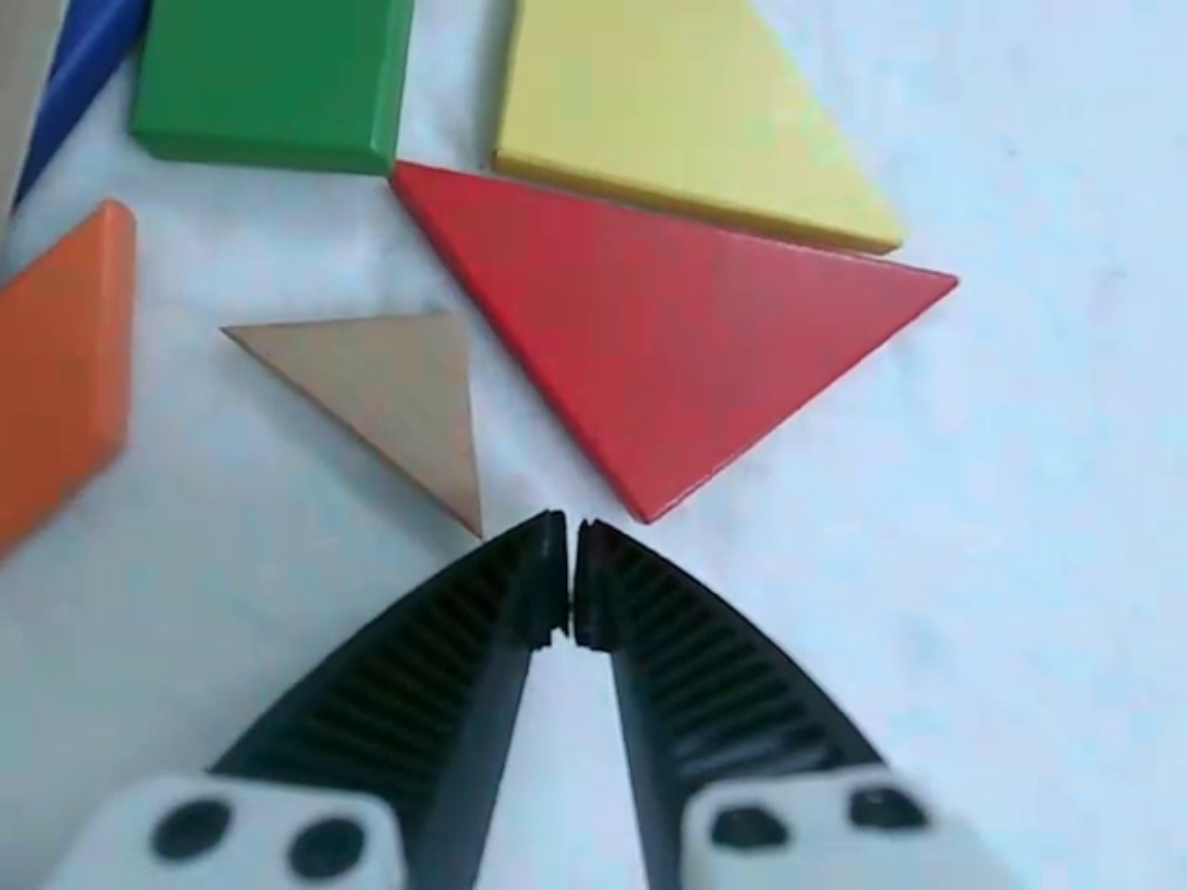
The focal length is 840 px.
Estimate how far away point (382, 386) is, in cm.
13.1
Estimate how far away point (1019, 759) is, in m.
0.149
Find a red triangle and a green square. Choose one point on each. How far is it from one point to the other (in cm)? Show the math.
Red triangle: pixel (659, 325), depth ≈ 13.9 cm
Green square: pixel (279, 84), depth ≈ 12.6 cm
Difference across the image ≈ 6.7 cm
Depth difference = 13.9 − 12.6 = 1.3 cm
Distance = √(difference across the image² + depth difference²) = √(6.7² + 1.3²) = 6.8 cm
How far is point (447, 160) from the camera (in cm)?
13.8
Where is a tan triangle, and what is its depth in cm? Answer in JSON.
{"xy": [379, 390], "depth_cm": 13.1}
